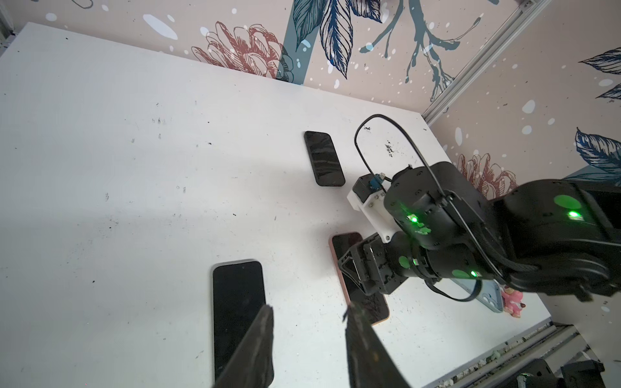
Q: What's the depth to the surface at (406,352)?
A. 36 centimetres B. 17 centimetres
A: A
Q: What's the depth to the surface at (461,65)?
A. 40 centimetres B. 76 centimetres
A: B
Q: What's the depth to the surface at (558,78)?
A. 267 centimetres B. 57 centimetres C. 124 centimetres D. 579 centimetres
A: B
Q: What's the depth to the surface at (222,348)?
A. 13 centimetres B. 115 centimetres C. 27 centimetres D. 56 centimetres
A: C
